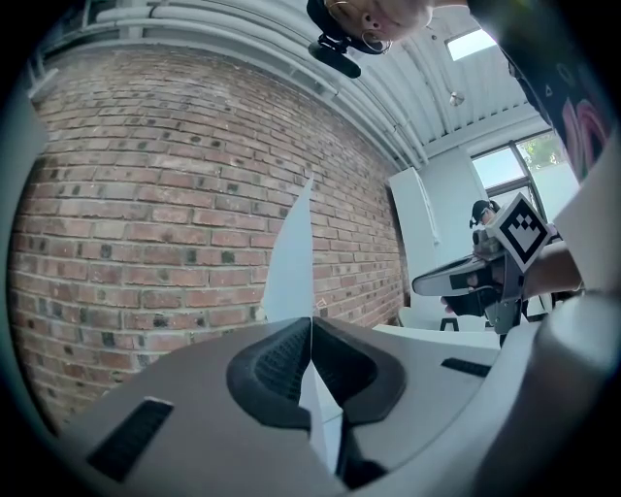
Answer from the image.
In camera coordinates, the surface at (441, 192) has a depth of 180.9 centimetres.
The surface at (391, 161) is at a depth of 184.9 centimetres.
Looking at the surface at (423, 153) and the surface at (222, 284), the one further back is the surface at (423, 153).
